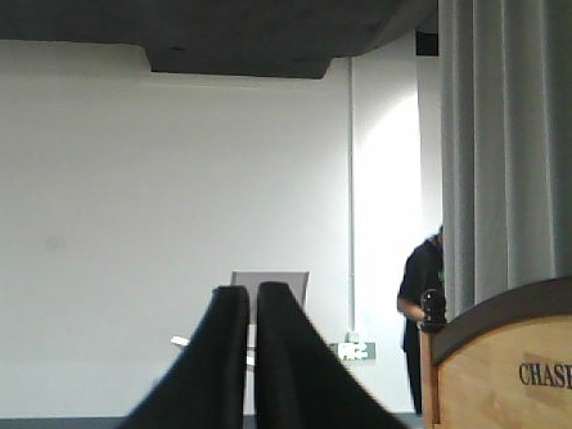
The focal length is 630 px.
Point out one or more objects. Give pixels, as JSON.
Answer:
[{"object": "pale wall", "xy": [72, 233]}]

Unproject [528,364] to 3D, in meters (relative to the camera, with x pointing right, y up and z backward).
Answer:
(0.428, -0.263, -1.175)

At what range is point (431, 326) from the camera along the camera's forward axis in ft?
5.27

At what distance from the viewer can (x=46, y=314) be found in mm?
4904

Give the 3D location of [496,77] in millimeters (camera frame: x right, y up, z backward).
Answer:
(510, 333, -1555)

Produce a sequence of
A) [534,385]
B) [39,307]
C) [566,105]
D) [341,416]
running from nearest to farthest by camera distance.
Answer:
[341,416] → [534,385] → [566,105] → [39,307]

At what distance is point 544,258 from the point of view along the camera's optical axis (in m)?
1.38

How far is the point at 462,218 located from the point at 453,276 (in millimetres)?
161

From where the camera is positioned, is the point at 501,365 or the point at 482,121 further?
the point at 482,121

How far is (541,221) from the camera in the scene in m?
1.40

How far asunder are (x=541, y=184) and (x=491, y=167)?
210 millimetres

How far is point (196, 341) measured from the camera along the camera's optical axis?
0.312 feet

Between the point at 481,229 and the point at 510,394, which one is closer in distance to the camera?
the point at 510,394

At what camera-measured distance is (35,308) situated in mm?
4890

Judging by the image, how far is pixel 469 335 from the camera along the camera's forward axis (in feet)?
4.63

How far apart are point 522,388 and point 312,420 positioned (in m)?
1.24

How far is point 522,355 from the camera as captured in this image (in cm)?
119.5
